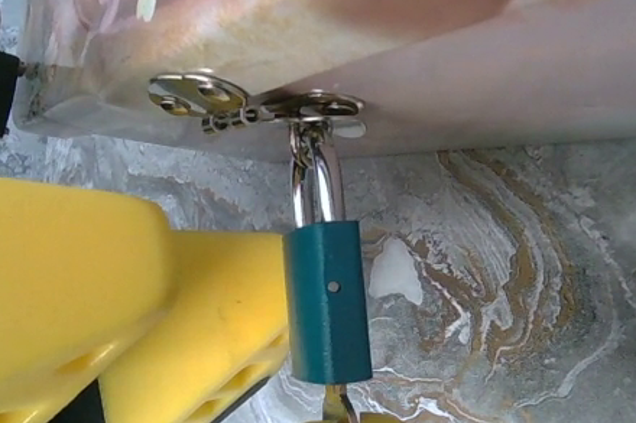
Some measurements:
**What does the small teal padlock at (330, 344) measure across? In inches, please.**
0.5

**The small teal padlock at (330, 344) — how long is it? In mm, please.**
44

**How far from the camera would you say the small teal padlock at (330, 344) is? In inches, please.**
3.3

